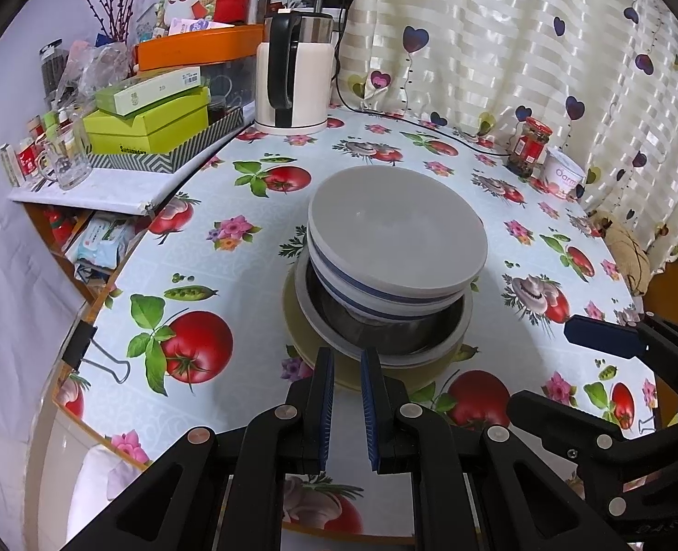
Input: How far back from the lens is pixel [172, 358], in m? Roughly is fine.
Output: Pixel [172, 358] appears at a camera distance of 0.20 m.
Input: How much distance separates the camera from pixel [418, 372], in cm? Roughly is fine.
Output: The distance from the camera to pixel [418, 372] is 17 cm.
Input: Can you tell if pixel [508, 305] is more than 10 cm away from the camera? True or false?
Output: True.
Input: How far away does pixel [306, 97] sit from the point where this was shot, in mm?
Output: Pixel [306, 97] appears at a camera distance of 422 mm.
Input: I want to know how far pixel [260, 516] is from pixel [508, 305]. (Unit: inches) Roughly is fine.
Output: The estimated distance from pixel [508, 305] to pixel [260, 516] is 12 in.
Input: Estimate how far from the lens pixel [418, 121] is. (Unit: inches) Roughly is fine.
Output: The camera sees pixel [418, 121] at a depth of 24 in.
